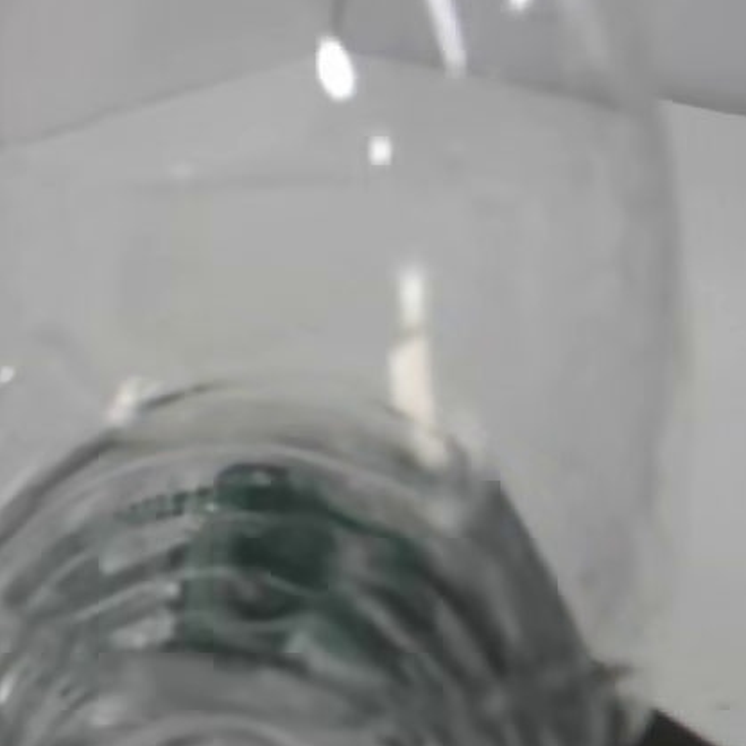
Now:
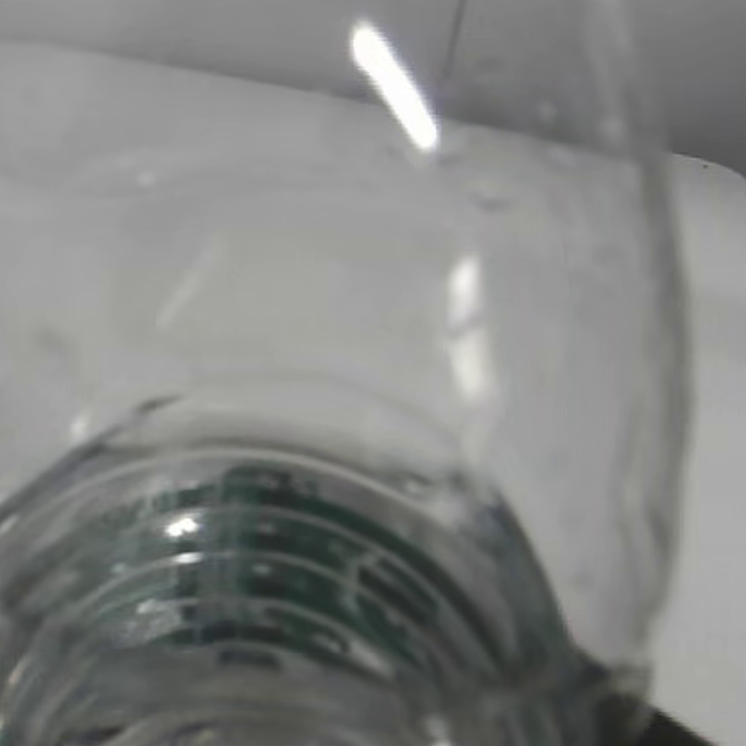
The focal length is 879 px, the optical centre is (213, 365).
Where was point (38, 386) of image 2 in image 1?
[496, 392]
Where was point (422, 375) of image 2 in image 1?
out of view
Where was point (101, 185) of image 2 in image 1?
[510, 213]
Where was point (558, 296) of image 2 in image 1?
out of view
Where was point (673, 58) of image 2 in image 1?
out of view
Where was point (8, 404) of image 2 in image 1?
[474, 405]
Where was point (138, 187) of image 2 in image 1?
[546, 216]
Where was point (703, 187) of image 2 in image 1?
out of view
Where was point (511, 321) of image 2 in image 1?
out of view
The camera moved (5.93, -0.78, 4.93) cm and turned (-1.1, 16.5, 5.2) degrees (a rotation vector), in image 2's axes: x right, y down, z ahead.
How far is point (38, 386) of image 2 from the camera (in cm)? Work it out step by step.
In image 1: (496, 392)
Lens distortion: small
Corrected for the turn = (496, 392) rotated by (1.1, -16.5, -5.2) degrees = (234, 361)
Parallax in x = 234 - 38 = 196 px
Pixels from centre = 234 - 213 = 21 px
Depth = (focal length × move right - pixels from centre × move ahead) / parallax = (879 × 5.93 - 21 × 4.93) / 196 = (5212.47 - 103.53) / 196 = 5108.94 / 196 = 26.1 cm
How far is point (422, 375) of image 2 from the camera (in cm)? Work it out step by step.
In image 1: out of view, so can't triangulate
Depth ≈ 29.0 cm
